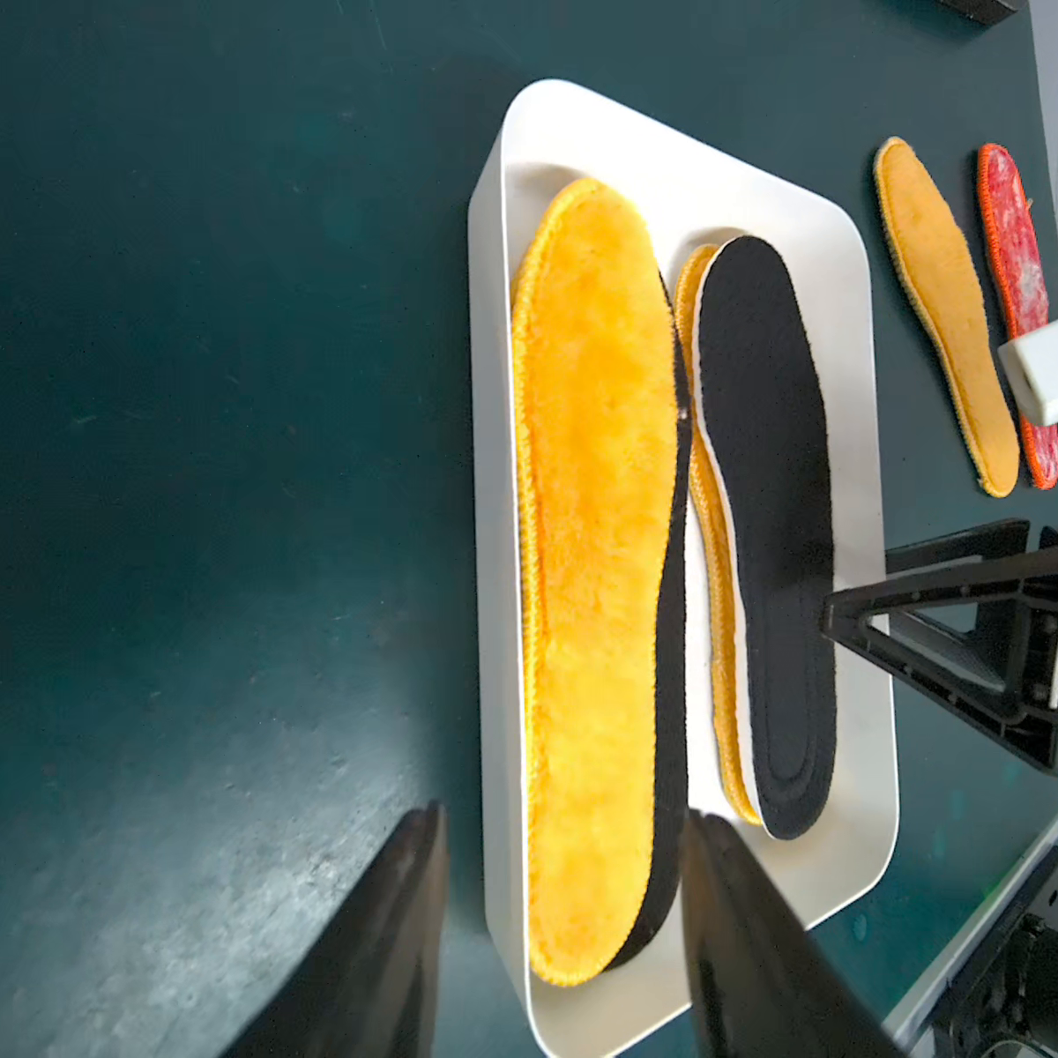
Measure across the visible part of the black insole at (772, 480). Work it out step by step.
Physical size ≈ 23.2 cm
Opposite edges: (739, 238), (819, 813)
Size in pixels = sqrt((819 - 739)^2 + (813 - 238)^2) = 581 px
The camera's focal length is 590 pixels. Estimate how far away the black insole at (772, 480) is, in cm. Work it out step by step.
Depth = focal length * physical size / size in pixels = 590 * 23.2 / 581 = 23.6 cm
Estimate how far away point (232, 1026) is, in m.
0.152
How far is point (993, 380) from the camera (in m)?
0.401
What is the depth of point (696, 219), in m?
0.241
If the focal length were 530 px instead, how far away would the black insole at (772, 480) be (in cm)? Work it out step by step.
Depth = focal length * physical size / size in pixels = 530 * 23.2 / 581 = 21.2 cm
